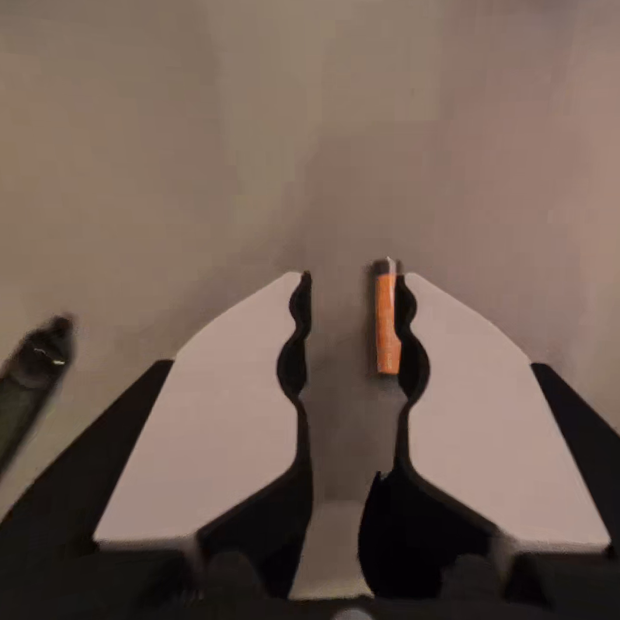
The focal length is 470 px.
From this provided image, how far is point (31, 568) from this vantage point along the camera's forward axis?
63 millimetres

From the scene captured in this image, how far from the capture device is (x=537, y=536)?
0.198 feet

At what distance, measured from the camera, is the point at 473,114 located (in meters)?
0.175

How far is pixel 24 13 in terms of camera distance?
20.1cm

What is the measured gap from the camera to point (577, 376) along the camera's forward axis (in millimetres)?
166

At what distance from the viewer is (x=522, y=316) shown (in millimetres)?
169

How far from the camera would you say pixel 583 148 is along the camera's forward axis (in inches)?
6.63

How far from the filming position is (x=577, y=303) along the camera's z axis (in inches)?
6.56

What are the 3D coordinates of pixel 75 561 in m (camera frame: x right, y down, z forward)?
(-0.029, 0.032, 0.063)

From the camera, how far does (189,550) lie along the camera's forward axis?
0.209ft
